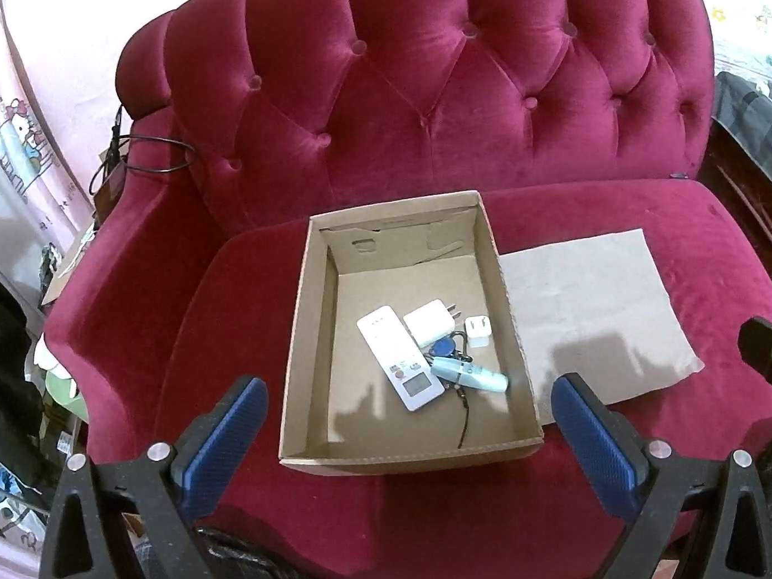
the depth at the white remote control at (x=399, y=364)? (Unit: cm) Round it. 39 cm.
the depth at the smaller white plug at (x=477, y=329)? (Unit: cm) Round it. 39 cm.
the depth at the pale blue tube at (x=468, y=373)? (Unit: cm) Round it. 36 cm.
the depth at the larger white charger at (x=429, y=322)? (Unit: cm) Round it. 41 cm.
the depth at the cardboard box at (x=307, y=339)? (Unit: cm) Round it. 35 cm.
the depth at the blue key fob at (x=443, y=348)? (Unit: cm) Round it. 40 cm.
